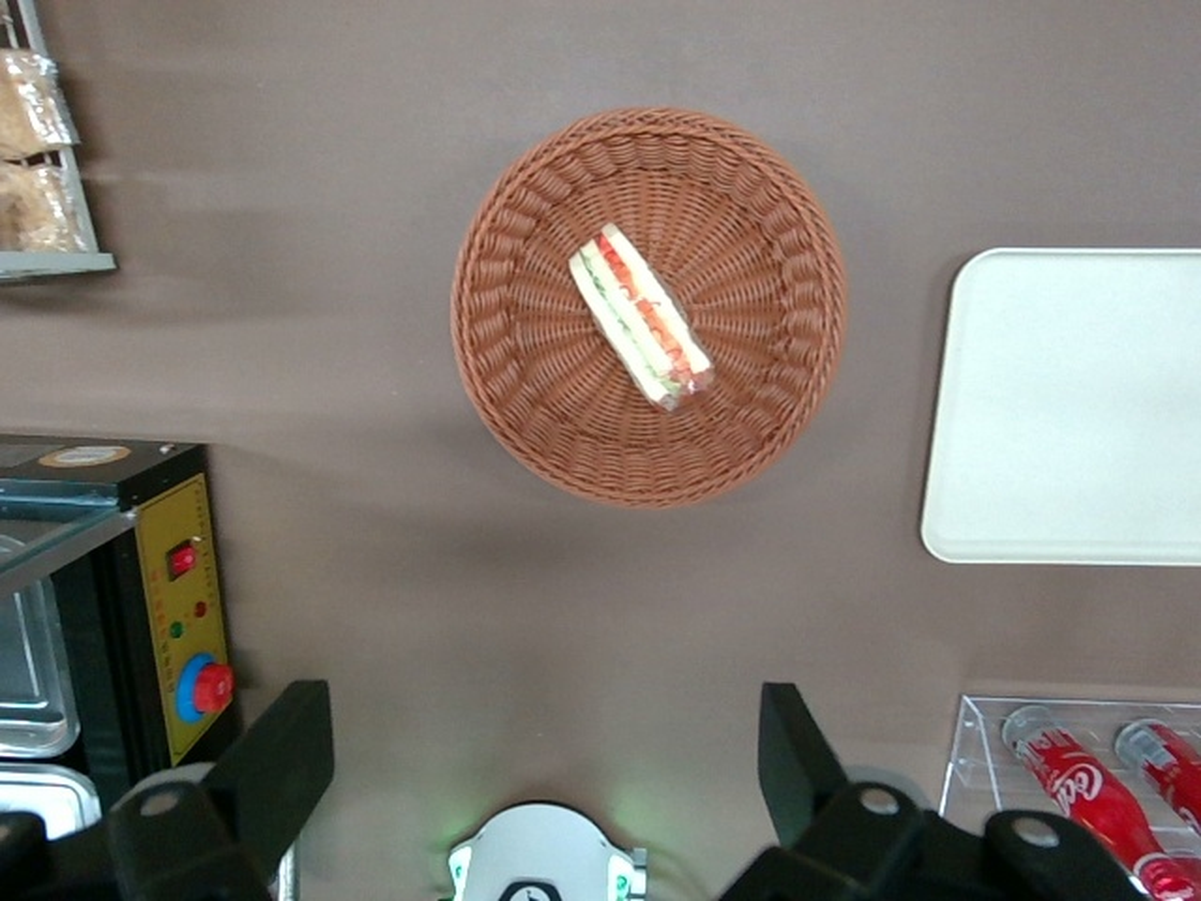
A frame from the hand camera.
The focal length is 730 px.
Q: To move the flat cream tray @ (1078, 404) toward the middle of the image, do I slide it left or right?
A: left
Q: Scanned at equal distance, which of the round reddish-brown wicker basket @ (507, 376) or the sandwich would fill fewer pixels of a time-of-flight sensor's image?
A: the sandwich
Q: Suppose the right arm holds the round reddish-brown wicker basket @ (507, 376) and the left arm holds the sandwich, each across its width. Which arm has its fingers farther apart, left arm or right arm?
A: right arm
